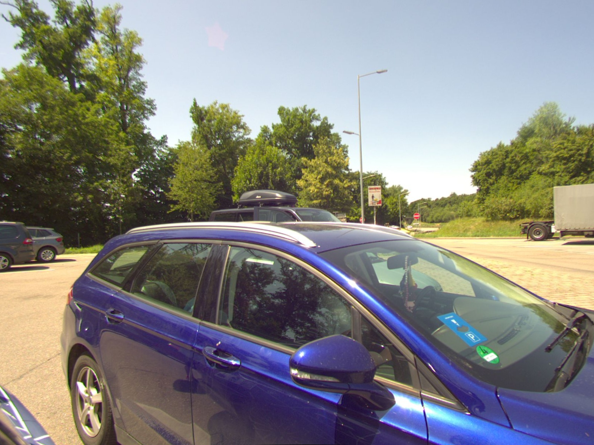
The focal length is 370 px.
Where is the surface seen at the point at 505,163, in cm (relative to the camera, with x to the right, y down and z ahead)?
(2532, -695, 4436)

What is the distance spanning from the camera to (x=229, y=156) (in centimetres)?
5334

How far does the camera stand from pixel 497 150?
156 feet

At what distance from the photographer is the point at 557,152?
3676cm

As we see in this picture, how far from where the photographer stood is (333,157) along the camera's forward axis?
24.3m

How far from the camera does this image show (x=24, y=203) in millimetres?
25299

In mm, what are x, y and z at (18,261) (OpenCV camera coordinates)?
(-9772, 1350, 13255)

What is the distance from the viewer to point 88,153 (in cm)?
2709

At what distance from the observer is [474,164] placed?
1931 inches

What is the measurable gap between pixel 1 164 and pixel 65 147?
563cm

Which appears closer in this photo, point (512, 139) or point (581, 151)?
point (581, 151)

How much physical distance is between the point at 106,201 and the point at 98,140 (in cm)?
565

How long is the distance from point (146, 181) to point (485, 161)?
1582 inches

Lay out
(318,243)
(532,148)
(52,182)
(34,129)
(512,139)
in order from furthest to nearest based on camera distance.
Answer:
(512,139) → (532,148) → (52,182) → (34,129) → (318,243)

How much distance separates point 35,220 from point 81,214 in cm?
311

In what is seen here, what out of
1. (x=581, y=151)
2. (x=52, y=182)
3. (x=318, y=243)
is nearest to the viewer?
(x=318, y=243)

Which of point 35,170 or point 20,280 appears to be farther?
point 35,170

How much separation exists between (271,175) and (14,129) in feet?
64.6

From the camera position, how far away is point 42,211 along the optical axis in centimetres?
2708

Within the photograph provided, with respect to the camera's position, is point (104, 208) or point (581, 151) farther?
point (581, 151)

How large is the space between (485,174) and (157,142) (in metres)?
40.6

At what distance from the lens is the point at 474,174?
49.4 m

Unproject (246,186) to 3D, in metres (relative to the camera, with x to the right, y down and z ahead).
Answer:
(-4.65, -3.24, 34.43)
